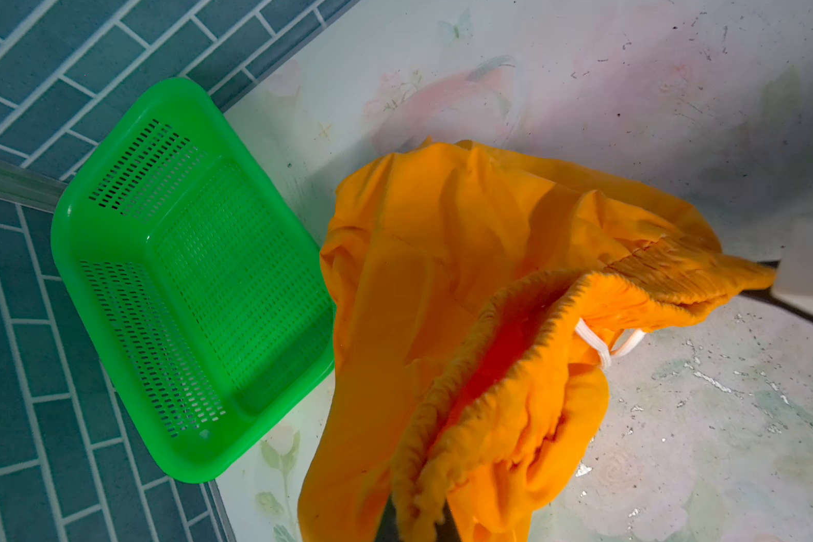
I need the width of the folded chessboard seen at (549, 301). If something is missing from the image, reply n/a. n/a
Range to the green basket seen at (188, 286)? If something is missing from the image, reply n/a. 18.8 inches
